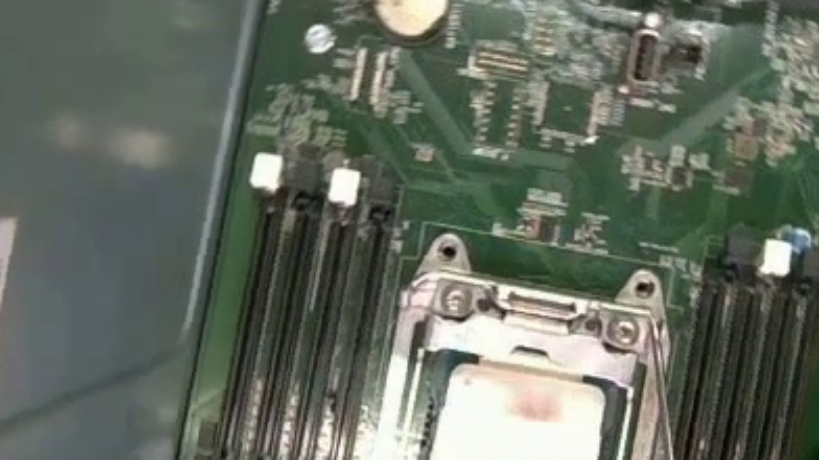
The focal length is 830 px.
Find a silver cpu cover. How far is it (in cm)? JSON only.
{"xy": [517, 381], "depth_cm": 22.3}
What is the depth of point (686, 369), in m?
0.23
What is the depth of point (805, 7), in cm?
23.7
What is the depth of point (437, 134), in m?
0.23
